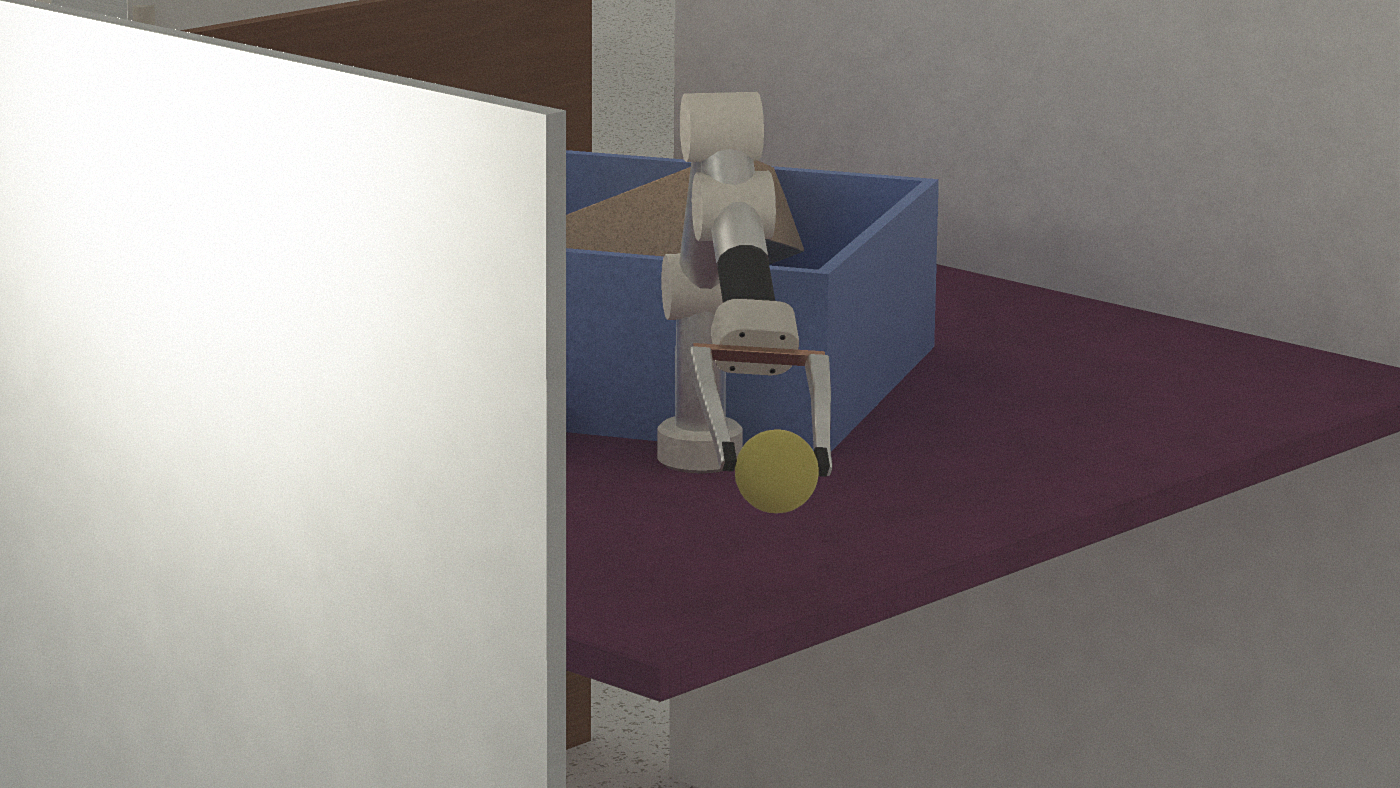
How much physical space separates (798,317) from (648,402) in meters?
0.168

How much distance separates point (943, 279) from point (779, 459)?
1.088m

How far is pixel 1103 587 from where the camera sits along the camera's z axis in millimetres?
4134

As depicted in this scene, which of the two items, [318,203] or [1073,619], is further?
[1073,619]

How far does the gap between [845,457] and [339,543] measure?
652 mm

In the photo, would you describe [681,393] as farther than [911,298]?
No

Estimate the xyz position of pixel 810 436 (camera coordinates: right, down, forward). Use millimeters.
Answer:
(99, 38, 3513)

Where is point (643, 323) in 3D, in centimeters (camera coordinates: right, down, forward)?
(-5.1, -6.4, 353.3)

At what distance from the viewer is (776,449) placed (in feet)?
10.130

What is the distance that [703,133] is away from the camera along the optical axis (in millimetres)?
3286

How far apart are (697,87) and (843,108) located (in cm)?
21.7

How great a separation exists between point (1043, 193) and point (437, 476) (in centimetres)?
132.1

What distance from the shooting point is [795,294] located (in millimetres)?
3482

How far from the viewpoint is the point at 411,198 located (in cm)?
287.6

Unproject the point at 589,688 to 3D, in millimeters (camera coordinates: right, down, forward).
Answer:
(-134, 357, 4741)

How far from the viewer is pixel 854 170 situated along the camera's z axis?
13.973 ft

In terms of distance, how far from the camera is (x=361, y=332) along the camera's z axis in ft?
9.658

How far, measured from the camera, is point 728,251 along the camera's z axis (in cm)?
326.5

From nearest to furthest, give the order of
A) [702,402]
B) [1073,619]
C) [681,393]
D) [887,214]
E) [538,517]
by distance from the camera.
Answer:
[538,517] < [702,402] < [681,393] < [887,214] < [1073,619]

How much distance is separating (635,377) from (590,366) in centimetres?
4.4

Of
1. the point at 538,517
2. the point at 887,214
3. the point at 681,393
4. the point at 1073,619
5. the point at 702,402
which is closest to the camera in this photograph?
the point at 538,517

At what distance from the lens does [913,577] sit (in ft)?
10.495

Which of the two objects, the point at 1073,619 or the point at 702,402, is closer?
the point at 702,402
